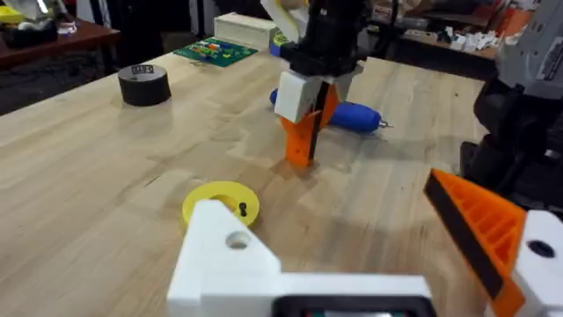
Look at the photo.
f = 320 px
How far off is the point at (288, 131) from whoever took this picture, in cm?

45 centimetres

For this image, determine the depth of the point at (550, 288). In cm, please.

9 centimetres

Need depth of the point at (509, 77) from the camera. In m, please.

0.35 metres

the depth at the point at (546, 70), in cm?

32 centimetres

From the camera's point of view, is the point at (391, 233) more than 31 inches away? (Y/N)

N

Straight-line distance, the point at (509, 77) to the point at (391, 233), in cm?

22 centimetres

